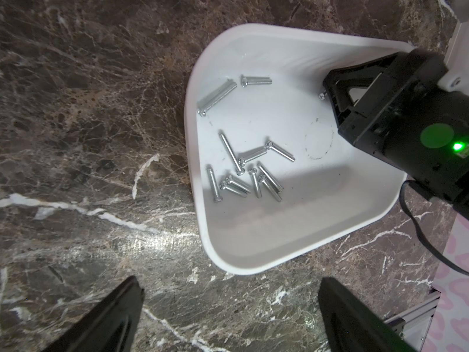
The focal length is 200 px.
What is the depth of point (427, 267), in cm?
45.9
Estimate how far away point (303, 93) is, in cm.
20.9
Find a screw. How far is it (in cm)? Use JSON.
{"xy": [222, 136], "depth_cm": 17.9}
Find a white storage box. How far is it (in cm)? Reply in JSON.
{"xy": [341, 187], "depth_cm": 25.4}
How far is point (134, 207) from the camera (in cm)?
16.5
